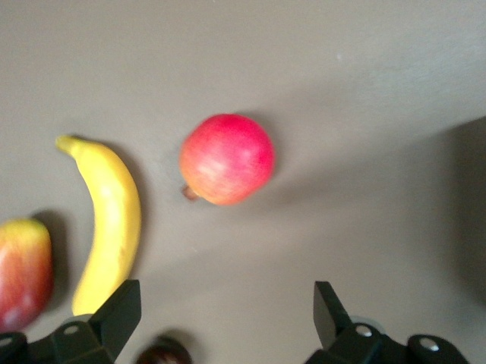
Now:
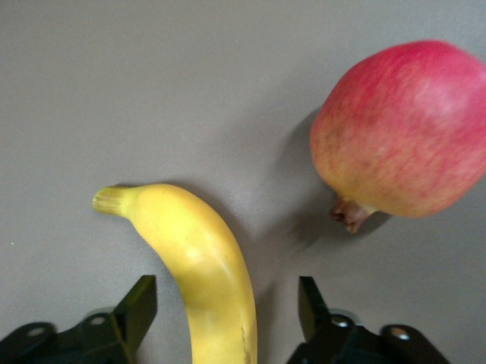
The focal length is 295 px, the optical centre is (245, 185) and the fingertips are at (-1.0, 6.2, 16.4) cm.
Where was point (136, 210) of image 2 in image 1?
[80, 156]
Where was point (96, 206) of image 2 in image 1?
[57, 146]
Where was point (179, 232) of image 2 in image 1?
[101, 178]
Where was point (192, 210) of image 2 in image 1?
[112, 168]
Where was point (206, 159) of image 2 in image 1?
[132, 135]
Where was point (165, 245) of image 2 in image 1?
[92, 182]
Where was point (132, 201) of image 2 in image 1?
[79, 149]
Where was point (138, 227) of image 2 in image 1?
[79, 166]
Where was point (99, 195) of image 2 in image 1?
[60, 139]
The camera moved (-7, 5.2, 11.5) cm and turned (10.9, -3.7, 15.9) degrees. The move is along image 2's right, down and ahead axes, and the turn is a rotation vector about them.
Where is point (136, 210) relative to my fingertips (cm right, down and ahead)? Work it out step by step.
Match in image 1: (80, 156)
Lens distortion: small
Without the rotation = (80, 156) rotated by (-10.9, 3.7, -15.9) degrees = (108, 255)
Parallax in y = 255 − 210 = 45 px
Pixels from centre = 255 − 185 = 70 px
Depth = (focal length × move down − pixels from centre × move ahead) ÷ parallax = (295 × 5.2 − 70 × 11.5) ÷ 45 = (1534 − 805) ÷ 45 = 729 ÷ 45 = 16.2 cm
Right of the camera = (x − centre x) × depth ÷ focal length = (136 − 245) × 16.2 ÷ 295 = -6.0 cm
Down from the camera = (y − centre y) × depth ÷ focal length = (210 − 185) × 16.2 ÷ 295 = 1.4 cm
Offset = (right, down, depth) − fingertips = (-6.0, 1.4, 16.2) − (-1.0, 6.2, 16.4) = (-5.0, -4.8, -0.2) cm
Between the fingers? no
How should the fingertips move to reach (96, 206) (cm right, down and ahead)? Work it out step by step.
Match in image 1: (57, 146)
Lens distortion: small
Without the rotation = (57, 146) rotated by (-10.9, 3.7, -15.9) degrees = (85, 251)
Parallax in y = 251 − 206 = 45 px
Pixels from centre = 251 − 185 = 66 px
Depth = (focal length × move down − pixels from centre × move ahead) ÷ parallax = (295 × 5.2 − 66 × 11.5) ÷ 45 = (1534 − 759) ÷ 45 = 775 ÷ 45 = 17.2 cm
Right of the camera = (x − centre x) × depth ÷ focal length = (96 − 245) × 17.2 ÷ 295 = -8.7 cm
Down from the camera = (y − centre y) × depth ÷ focal length = (206 − 185) × 17.2 ÷ 295 = 1.2 cm
Offset = (right, down, depth) − fingertips = (-8.7, 1.2, 17.2) − (-1.0, 6.2, 16.4) = (-7.7, -5.0, 0.8) cm
Between the fingers? no
